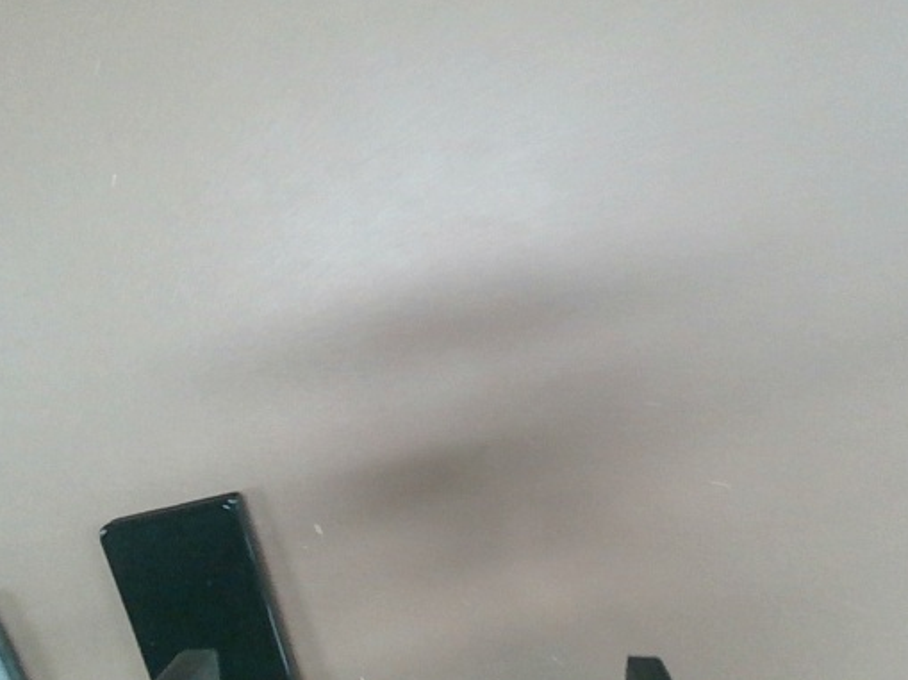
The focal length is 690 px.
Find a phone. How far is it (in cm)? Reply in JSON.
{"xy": [191, 582], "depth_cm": 35.2}
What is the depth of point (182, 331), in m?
0.329
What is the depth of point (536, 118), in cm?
31.4
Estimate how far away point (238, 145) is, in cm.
31.2
